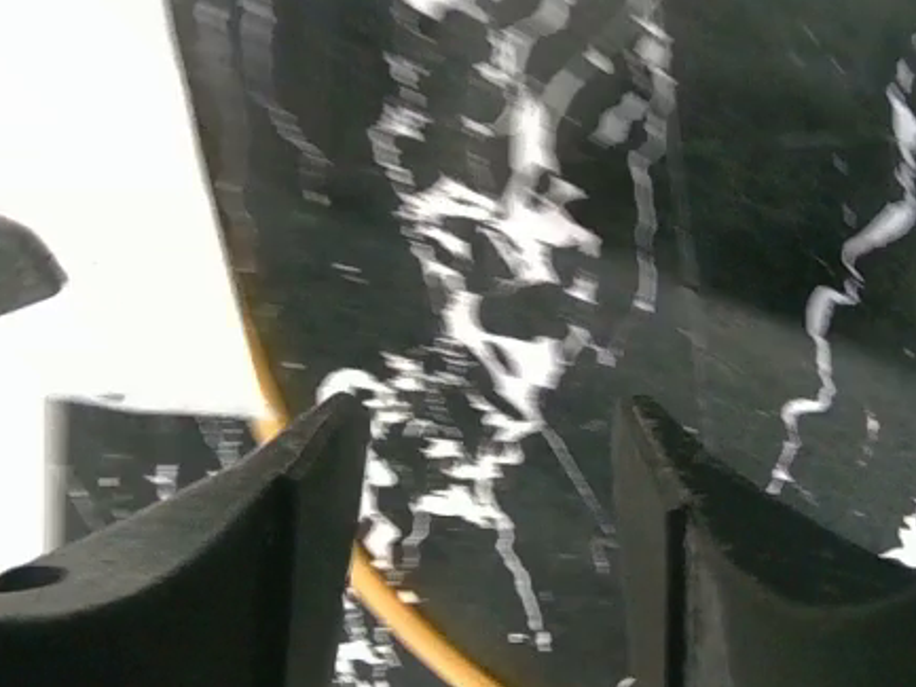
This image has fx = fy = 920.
Assuming the camera doesn't move, which way should the packet at 47,168 be pushed sideways so it sits in the horizontal centre of the image?
right
Which way across the photo must the packet at 47,168 be dragged so that it reaches the tan rubber tubing at 479,679? Answer right or left.
right
To get to the packet at 47,168, what vertical direction in the photo does the tan rubber tubing at 479,679 need to move in?
up
